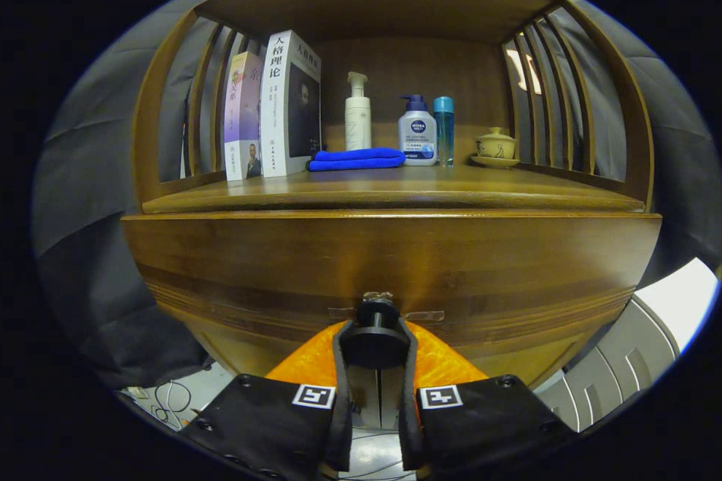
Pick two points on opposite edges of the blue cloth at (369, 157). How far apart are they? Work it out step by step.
Actual size ≈ 12.9 cm
Endpoints: (310, 161), (405, 156)
Size in pixels = √((405 − 310)² + (161 − 156)²) = 95 px
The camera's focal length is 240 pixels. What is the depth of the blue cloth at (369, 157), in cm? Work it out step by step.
Depth = focal length × actual size / size in pixels = 240 × 12.9 / 95 = 32.6 cm
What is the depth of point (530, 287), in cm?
14.0
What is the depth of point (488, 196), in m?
0.13
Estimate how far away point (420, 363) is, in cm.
9.1
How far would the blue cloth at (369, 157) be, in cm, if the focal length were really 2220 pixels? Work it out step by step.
Depth = focal length × actual size / size in pixels = 2220 × 12.9 / 95 = 301.5 cm
